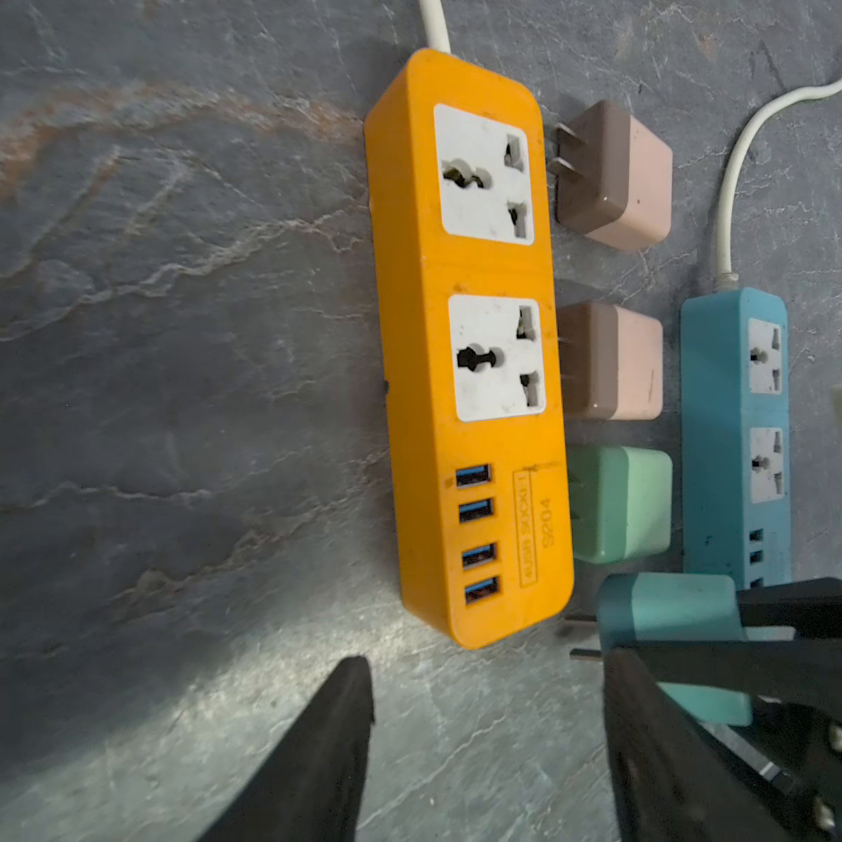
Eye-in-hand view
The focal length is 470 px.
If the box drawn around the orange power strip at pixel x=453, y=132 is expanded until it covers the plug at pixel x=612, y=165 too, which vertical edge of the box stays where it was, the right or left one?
Left
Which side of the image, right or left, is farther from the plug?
Left
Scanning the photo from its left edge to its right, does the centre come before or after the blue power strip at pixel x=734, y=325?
Before
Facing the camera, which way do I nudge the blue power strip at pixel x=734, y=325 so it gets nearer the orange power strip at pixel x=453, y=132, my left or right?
Right
